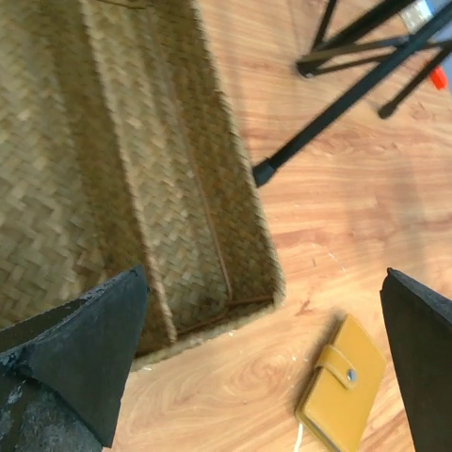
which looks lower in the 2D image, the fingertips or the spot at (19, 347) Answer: The spot at (19, 347)
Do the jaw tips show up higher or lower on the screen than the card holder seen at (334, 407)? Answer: Higher
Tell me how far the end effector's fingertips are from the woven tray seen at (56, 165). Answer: About 6.8 inches
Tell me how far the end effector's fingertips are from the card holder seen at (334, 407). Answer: About 9.1 inches
